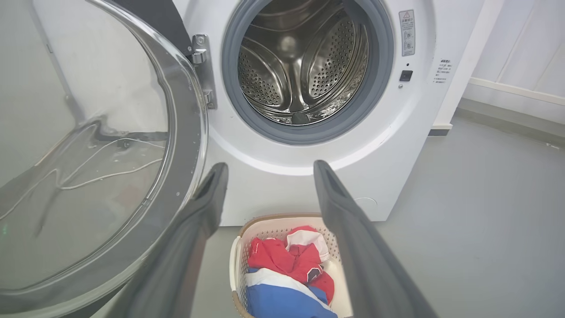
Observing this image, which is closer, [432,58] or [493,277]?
[432,58]

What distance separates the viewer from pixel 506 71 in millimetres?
1415

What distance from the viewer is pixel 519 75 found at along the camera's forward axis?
1.374m

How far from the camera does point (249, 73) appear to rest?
2.522 feet

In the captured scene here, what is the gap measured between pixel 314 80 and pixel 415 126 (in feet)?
1.356

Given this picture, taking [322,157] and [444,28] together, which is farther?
[322,157]

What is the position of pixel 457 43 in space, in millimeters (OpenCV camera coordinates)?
(335, -208, 397)

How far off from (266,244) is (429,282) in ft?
1.485

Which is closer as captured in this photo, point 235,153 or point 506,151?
point 235,153

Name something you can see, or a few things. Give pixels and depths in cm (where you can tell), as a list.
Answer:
- machine [397, 133]: 50.3 cm
- door [88, 154]

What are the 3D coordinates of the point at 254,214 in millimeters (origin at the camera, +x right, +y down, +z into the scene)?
(-76, 179, 633)

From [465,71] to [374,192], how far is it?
0.956 m

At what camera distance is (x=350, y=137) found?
525 mm

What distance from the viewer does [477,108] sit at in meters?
1.499

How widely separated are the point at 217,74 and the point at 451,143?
130.0 cm

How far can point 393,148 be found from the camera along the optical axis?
527mm

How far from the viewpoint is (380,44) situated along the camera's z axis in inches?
16.19

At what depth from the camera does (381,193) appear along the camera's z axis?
617mm
